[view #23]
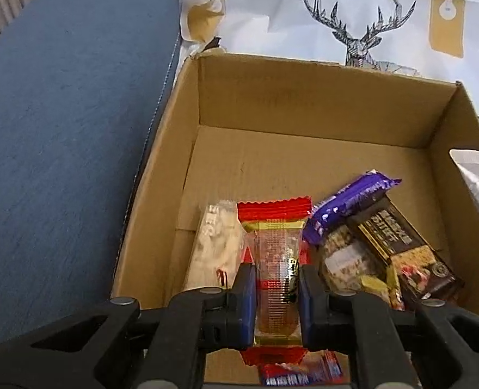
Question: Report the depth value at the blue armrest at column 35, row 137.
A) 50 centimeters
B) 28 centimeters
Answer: B)

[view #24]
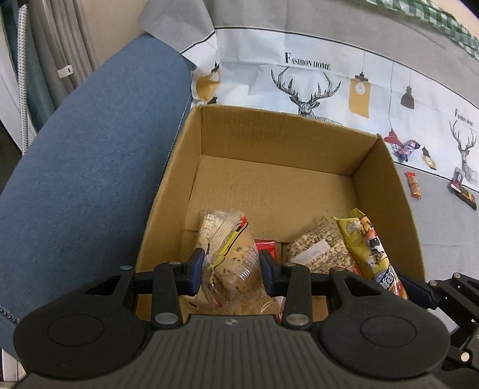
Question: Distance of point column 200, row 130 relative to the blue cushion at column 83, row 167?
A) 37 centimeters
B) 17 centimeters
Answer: B)

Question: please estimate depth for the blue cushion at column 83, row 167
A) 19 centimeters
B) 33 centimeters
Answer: A)

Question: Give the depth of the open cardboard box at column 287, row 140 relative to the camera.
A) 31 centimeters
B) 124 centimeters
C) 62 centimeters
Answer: A)

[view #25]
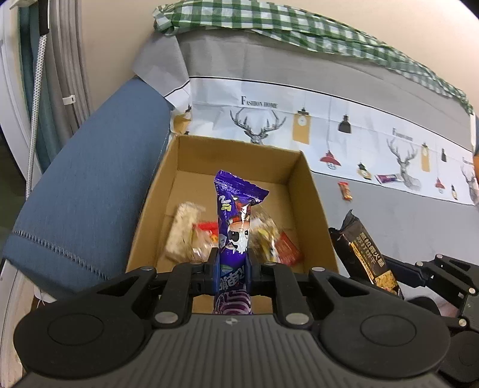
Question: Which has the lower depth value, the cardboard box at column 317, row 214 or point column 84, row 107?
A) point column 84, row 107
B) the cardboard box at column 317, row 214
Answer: B)

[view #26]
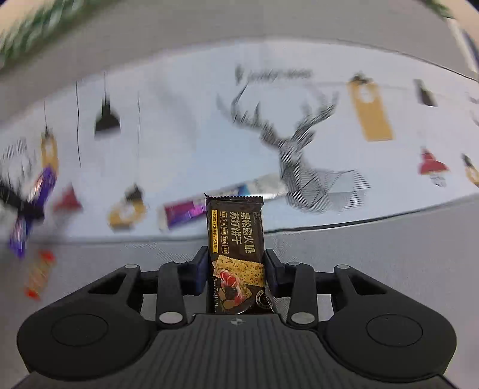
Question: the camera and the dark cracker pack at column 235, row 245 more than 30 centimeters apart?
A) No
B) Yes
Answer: A)

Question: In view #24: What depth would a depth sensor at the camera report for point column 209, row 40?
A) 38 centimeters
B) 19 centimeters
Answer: A)

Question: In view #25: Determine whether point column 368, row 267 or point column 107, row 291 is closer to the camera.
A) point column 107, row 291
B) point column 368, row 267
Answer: A)

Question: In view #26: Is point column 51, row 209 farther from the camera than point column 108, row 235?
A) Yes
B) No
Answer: A)

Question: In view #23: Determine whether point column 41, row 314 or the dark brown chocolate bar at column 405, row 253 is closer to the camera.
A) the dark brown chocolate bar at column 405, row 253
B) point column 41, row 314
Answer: B)

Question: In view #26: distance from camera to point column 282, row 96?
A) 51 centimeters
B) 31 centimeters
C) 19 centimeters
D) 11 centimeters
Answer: B)

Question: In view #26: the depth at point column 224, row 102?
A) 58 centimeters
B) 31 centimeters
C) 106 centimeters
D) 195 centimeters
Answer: B)

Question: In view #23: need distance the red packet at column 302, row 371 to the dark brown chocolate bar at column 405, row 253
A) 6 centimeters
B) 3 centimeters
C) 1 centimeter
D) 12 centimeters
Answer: D)

